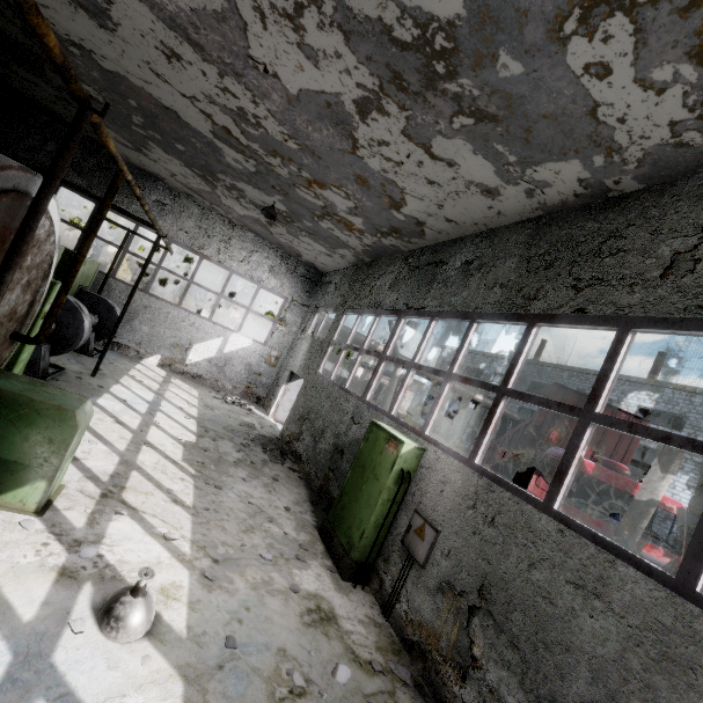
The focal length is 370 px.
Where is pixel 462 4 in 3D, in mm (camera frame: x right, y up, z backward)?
(1094, 3423, -3736)

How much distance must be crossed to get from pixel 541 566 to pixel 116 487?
5.95 m

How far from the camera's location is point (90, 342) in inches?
482

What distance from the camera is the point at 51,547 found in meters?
4.02

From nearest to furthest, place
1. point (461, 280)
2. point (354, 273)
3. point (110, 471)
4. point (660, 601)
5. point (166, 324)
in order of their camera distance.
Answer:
point (660, 601)
point (110, 471)
point (461, 280)
point (354, 273)
point (166, 324)

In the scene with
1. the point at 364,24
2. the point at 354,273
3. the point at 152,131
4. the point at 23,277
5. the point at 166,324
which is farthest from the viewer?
the point at 166,324

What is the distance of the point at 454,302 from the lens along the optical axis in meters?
7.45

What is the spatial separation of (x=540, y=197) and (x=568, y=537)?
490cm

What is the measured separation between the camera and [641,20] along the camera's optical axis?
325 centimetres

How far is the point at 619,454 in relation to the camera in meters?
12.4

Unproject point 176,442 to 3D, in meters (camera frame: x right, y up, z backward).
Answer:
(-4.04, -2.12, -8.45)

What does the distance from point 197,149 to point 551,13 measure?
9235 millimetres

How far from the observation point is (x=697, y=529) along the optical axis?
314 cm

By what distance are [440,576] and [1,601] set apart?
4.78m

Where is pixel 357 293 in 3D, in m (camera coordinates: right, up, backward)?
(0.19, 1.94, -12.49)

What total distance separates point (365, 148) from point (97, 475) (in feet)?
23.3

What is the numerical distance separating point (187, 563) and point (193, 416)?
22.4 feet

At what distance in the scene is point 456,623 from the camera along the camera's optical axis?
179 inches

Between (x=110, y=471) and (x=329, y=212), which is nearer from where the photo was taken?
(x=110, y=471)

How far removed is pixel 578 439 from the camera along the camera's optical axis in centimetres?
429

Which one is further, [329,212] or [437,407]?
[329,212]

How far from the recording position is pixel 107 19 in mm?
6369

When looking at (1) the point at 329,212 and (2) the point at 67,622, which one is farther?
(1) the point at 329,212
